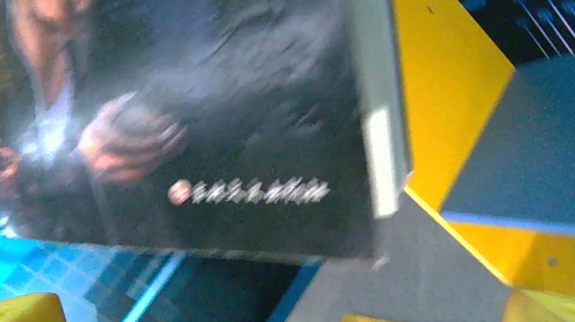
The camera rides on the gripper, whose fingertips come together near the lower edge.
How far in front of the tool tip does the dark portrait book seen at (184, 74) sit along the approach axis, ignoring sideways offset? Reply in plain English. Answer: Moving straight along its axis, the tool tip reaches the level of the dark portrait book seen at (184, 74) after 1.4 in.
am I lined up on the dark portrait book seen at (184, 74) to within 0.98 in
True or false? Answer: false
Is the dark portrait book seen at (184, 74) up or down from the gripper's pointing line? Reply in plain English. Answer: In the end effector's frame, pointing straight at the dark portrait book seen at (184, 74) requires the gripper to move up.
